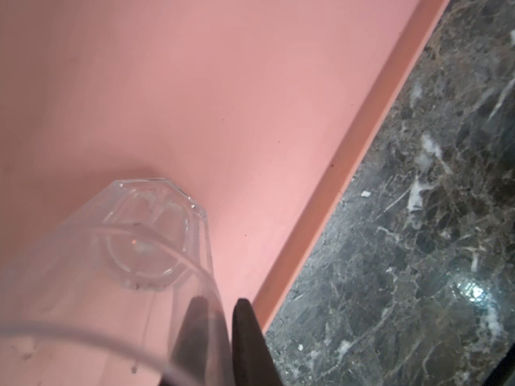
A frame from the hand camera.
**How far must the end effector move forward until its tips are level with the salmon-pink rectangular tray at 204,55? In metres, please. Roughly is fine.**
0.10

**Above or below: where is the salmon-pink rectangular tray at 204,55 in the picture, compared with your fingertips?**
above

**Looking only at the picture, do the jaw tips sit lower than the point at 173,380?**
no

